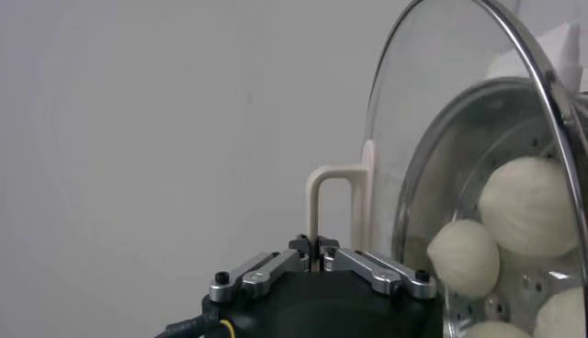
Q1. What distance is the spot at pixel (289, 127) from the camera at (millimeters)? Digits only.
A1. 539

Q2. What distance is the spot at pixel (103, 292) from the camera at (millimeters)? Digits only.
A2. 568

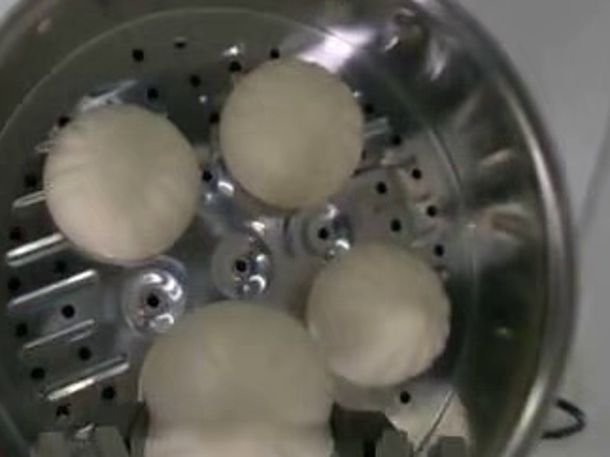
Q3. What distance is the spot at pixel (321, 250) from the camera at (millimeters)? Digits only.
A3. 347

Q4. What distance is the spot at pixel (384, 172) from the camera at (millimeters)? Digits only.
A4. 367

